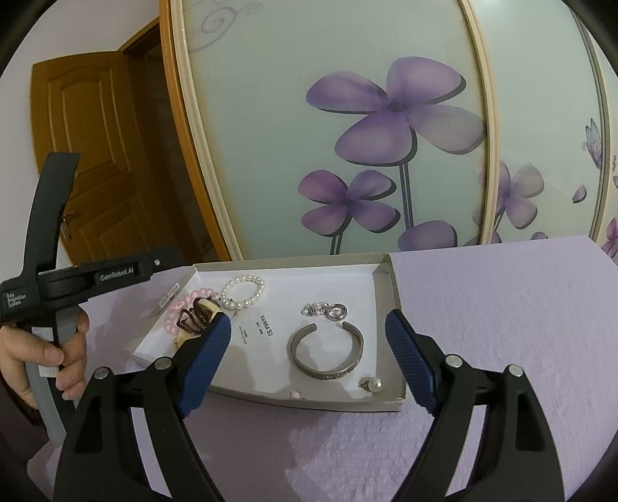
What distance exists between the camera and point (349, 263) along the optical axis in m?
0.302

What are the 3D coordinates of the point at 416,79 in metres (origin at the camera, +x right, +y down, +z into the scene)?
(0.267, -0.424, 0.432)

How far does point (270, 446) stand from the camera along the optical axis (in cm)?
13.4

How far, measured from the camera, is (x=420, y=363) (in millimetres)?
75

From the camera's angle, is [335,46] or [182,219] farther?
[182,219]

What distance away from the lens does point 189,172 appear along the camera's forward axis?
631 millimetres

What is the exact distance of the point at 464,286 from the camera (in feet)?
0.779

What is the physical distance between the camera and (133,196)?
49.16 inches

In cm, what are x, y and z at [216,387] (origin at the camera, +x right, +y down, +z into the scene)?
(-7.7, 11.5, 16.6)

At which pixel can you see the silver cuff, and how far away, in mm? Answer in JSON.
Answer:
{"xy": [326, 353], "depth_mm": 208}

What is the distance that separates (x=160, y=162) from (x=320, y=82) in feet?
5.386

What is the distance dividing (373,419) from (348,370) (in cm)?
5.1

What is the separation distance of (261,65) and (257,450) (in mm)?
721

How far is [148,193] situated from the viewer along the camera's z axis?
1.415 meters

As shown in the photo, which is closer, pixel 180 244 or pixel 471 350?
pixel 471 350

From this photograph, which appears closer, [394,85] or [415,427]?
[415,427]

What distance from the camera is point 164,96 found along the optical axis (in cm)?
150.6

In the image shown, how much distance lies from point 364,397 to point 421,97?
62.6 cm
